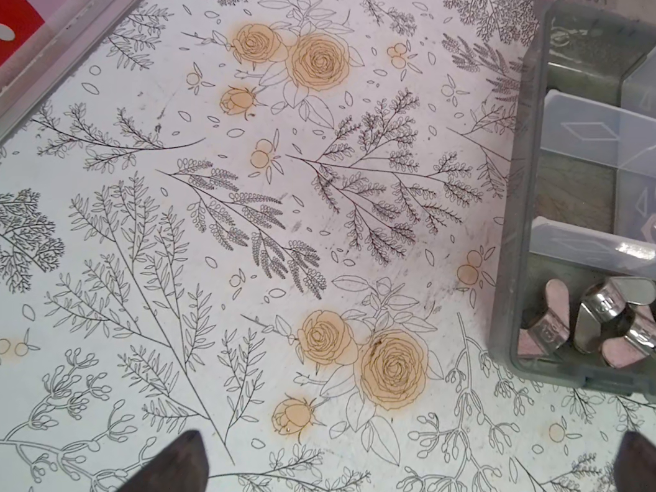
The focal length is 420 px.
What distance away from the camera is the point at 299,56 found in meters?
0.268

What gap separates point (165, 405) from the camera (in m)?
0.237

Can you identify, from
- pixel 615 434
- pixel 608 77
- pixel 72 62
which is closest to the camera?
pixel 615 434

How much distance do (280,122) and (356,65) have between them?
2.35 inches

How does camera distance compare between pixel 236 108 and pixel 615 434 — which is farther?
pixel 236 108

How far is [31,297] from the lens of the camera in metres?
0.253

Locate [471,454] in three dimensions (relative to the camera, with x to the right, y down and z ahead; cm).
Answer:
(7.7, 10.2, 21.7)

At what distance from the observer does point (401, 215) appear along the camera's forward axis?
244 millimetres

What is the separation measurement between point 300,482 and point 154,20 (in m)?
0.267

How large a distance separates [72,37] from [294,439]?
25.6 cm

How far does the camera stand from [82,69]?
27.9 cm

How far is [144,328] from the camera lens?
0.805 ft

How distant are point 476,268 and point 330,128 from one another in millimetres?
119

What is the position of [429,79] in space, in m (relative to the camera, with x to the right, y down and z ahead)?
(0.066, -0.101, 0.259)

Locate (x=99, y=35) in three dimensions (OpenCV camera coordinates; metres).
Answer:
(-0.135, -0.122, 0.282)

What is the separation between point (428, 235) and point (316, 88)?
0.111 m

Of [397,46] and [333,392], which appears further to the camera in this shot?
[397,46]

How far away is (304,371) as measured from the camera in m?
0.233

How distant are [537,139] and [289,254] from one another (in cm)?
14.7

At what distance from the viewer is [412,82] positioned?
259mm

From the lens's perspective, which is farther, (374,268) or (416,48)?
(416,48)

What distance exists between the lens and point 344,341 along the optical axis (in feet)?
0.768

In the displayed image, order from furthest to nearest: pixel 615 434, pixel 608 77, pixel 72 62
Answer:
pixel 72 62 → pixel 608 77 → pixel 615 434
